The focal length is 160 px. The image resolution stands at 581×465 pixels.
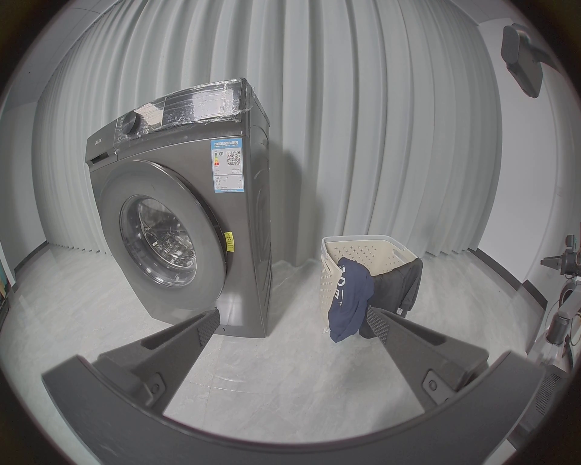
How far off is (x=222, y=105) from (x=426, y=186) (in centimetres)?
132.2

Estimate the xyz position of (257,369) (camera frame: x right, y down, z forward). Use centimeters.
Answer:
(-12.0, 51.6, 46.5)

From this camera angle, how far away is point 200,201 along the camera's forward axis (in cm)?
31.0

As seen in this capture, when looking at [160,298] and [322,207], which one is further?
[322,207]

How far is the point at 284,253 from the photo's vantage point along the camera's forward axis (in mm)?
1081

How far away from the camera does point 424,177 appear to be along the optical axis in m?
0.802

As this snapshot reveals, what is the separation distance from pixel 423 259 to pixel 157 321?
191.2 centimetres

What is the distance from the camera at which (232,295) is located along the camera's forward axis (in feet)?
1.479

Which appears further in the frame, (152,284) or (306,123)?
(306,123)

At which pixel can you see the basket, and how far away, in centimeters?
[368, 250], 74.1 centimeters

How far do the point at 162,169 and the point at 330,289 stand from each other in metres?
0.634

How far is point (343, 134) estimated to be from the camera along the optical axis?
720 millimetres

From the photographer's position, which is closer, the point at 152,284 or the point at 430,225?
the point at 152,284

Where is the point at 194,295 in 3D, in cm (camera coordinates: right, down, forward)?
(-29.0, 19.3, 41.1)

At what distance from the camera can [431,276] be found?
905mm

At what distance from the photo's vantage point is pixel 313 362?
1.636 feet

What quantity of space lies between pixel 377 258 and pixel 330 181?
1.618ft

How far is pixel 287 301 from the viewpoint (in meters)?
0.784
